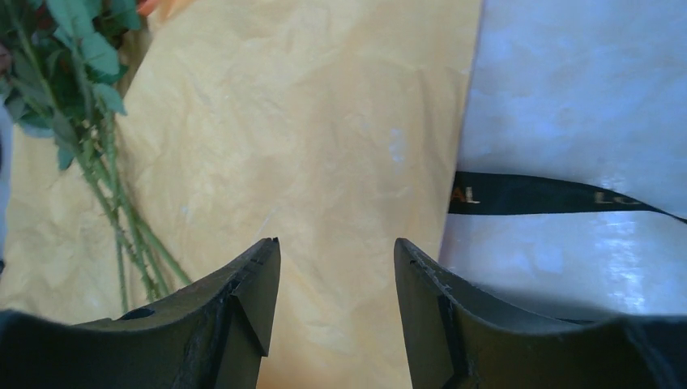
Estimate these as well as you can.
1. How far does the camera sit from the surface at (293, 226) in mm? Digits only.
254
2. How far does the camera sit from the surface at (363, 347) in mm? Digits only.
233
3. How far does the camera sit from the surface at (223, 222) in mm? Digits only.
284
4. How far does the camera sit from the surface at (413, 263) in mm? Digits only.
112
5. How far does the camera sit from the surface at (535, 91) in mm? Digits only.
179
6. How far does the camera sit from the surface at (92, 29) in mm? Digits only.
260
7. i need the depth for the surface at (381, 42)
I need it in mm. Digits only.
211
